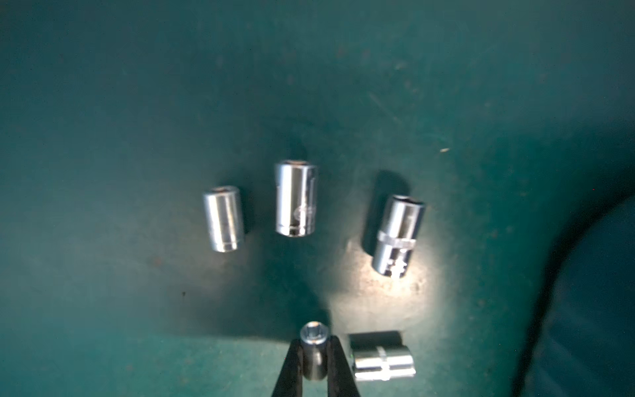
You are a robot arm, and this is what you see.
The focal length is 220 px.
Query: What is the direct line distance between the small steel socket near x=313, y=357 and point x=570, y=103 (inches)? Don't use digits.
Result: Five inches
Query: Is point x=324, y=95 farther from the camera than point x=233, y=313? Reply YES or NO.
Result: NO
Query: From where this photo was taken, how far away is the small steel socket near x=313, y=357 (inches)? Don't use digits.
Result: Three inches
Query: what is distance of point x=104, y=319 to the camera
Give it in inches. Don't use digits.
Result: Four inches
